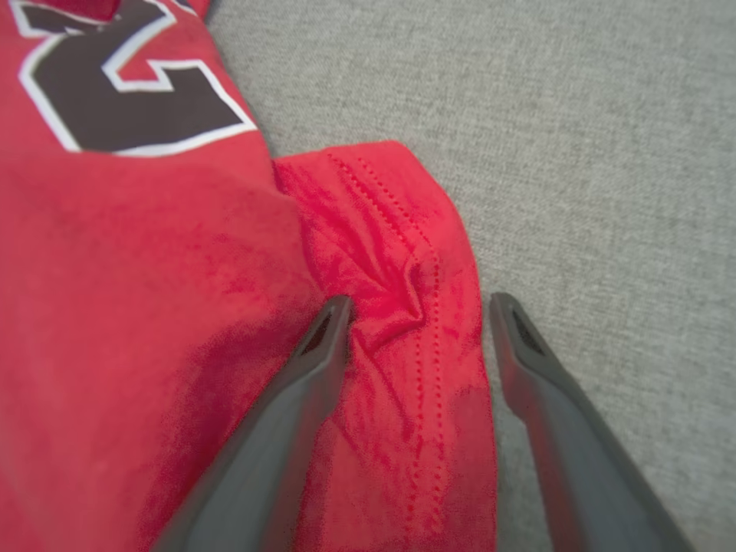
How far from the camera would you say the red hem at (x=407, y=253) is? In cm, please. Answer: The red hem at (x=407, y=253) sits 9.4 cm from the camera.
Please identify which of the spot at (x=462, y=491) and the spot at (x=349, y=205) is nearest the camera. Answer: Comparing the spot at (x=462, y=491) with the spot at (x=349, y=205), the nearer to the camera is the spot at (x=462, y=491).
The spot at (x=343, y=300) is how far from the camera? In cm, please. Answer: From the lens, the spot at (x=343, y=300) is about 9.6 cm away.
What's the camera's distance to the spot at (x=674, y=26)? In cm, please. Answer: From the viewpoint of this photo, the spot at (x=674, y=26) is 9.9 cm away.
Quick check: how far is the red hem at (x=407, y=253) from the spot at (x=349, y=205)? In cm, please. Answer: The direct distance between the red hem at (x=407, y=253) and the spot at (x=349, y=205) works out to 2.2 cm.
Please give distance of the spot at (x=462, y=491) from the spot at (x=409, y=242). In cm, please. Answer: The distance separating the spot at (x=462, y=491) and the spot at (x=409, y=242) is roughly 5.7 cm.
